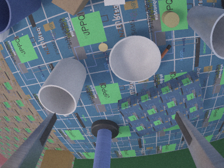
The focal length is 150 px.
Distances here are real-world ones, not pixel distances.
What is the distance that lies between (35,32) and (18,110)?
210.8 cm

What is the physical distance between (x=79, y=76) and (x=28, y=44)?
15.1cm

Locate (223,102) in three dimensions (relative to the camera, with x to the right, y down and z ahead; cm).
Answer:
(36.3, 6.2, 38.3)

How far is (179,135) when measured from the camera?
48.8 centimetres

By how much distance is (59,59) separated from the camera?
32.4 centimetres

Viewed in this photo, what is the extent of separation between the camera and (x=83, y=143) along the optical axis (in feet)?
1.78

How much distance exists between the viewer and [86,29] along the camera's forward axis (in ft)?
0.92

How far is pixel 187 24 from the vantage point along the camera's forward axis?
0.844ft

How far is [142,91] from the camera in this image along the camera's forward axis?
366 millimetres

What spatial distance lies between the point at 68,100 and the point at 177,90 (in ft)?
0.81

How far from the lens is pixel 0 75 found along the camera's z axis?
152.6 centimetres

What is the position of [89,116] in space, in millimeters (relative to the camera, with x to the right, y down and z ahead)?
(-69, 100, 438)

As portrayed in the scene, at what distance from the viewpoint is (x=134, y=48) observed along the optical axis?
0.970 feet

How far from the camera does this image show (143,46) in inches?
11.49

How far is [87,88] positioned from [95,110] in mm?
79

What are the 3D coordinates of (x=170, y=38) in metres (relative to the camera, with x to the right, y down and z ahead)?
(0.121, -0.095, 0.280)
